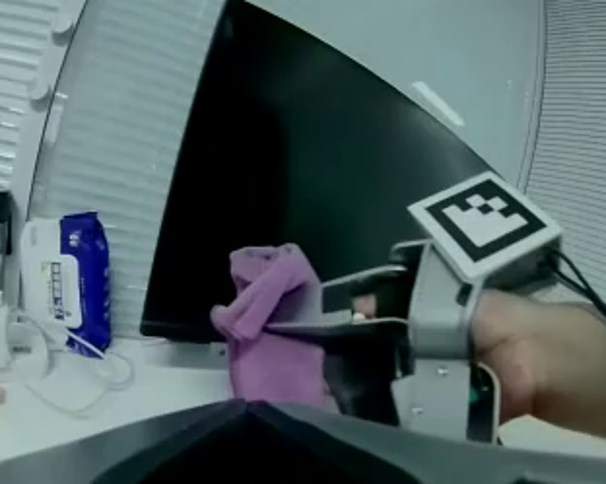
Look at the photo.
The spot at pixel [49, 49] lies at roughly 0.260 metres from the camera.
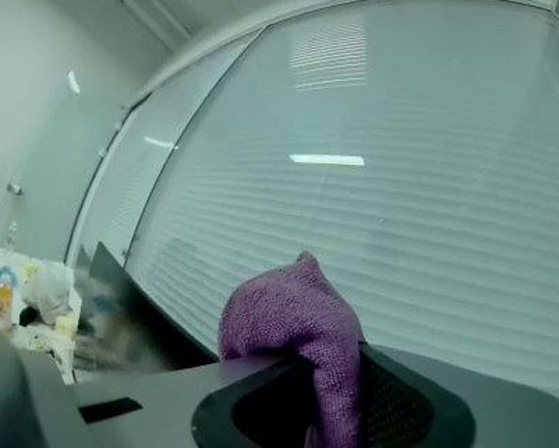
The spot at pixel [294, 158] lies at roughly 0.422 metres from the camera.
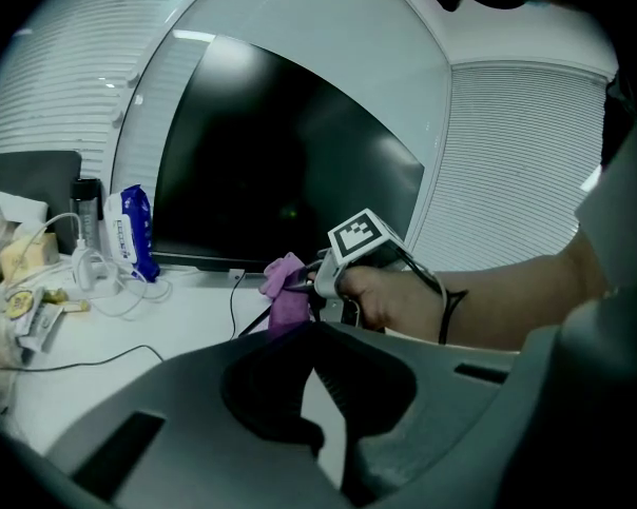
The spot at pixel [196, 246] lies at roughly 0.204 metres from the camera.
